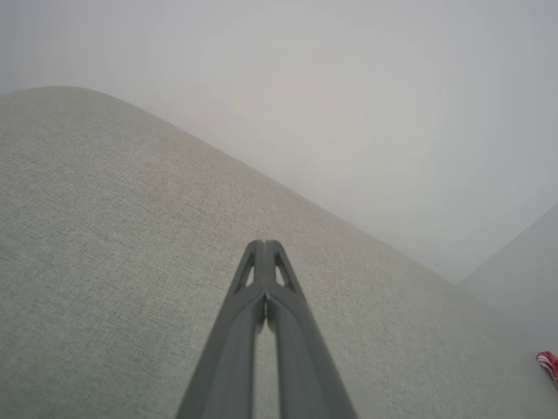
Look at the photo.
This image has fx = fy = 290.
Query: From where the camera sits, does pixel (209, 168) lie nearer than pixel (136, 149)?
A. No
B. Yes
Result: A
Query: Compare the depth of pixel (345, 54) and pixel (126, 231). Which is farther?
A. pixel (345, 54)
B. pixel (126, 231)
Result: A
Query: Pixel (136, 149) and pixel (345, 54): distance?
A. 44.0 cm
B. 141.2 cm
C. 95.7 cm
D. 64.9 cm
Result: A
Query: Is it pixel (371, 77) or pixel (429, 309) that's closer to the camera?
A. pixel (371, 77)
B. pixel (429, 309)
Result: B
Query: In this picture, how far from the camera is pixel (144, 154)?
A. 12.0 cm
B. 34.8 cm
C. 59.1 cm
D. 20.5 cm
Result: B
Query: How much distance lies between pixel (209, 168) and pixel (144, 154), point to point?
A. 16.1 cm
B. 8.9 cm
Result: B
